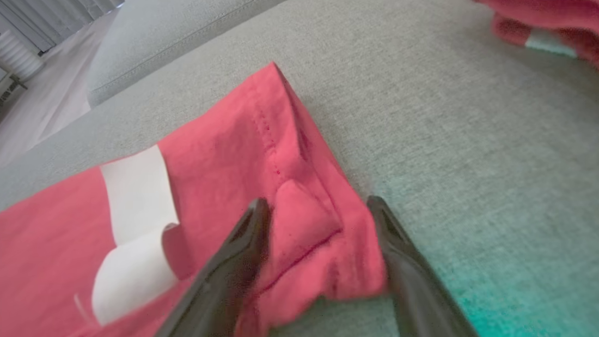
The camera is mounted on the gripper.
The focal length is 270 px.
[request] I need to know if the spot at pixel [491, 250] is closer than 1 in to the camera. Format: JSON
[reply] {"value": false}
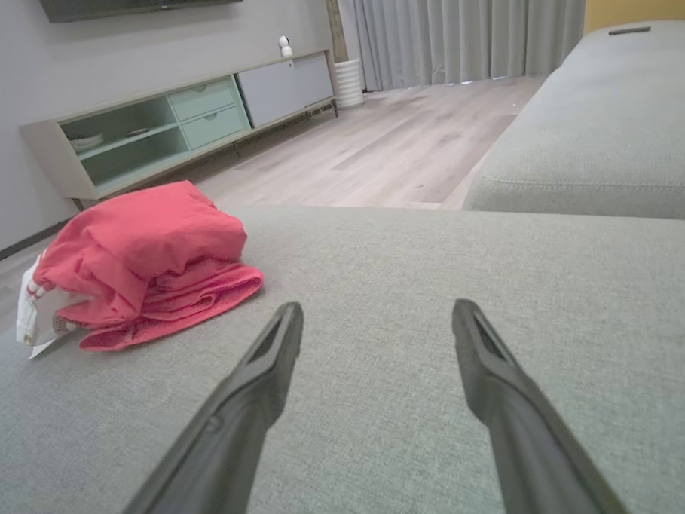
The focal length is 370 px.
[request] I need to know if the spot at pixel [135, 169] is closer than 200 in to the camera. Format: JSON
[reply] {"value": true}
